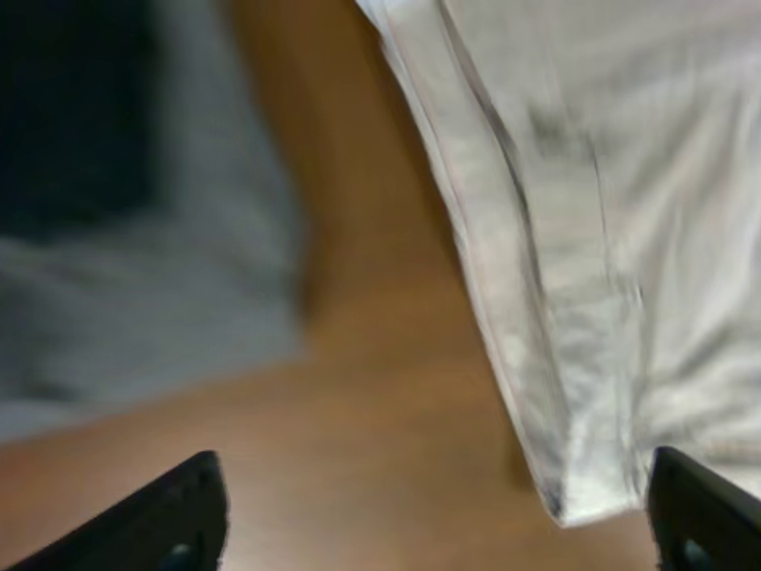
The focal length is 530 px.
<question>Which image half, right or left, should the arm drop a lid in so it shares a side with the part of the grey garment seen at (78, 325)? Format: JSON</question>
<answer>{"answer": "left"}</answer>
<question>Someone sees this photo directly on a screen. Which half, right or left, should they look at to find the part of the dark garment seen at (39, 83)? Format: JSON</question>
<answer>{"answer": "left"}</answer>
